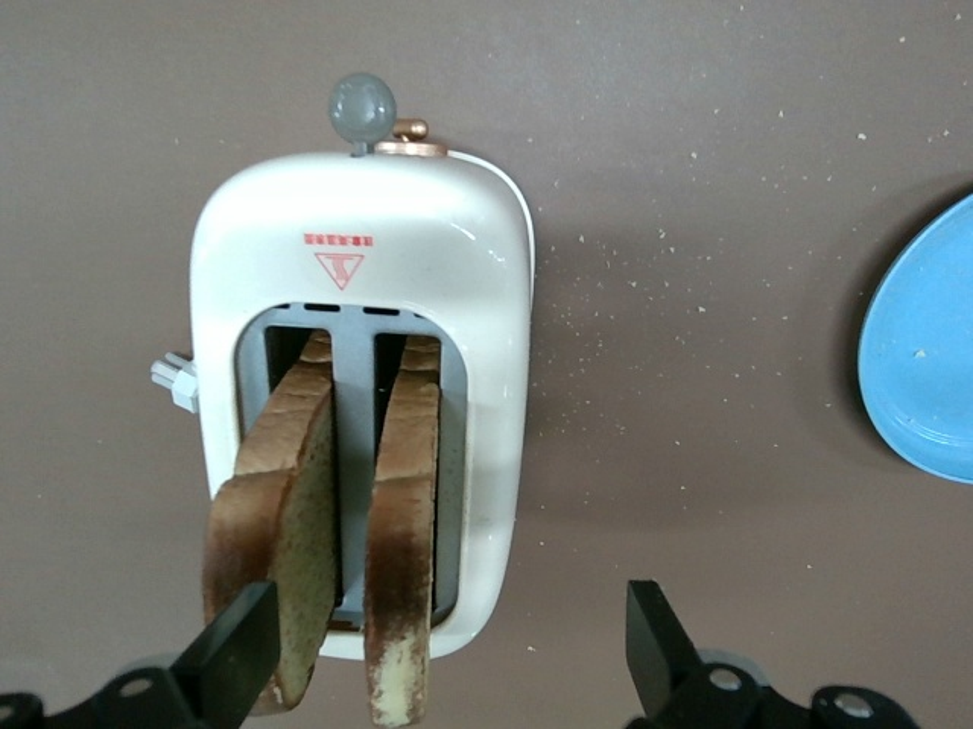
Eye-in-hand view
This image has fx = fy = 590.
To be aimed dead at the blue plate seen at (917, 334), I should move in my camera view up.
Distance from the claw tips to the tan bread slice seen at (403, 494) is estimated at three centimetres.
Measured along the approach axis, the fingertips are short of the blue plate seen at (917, 334) by twenty centimetres.
To line the gripper up with the blue plate seen at (917, 334), it needs to move twenty-seven centimetres right.
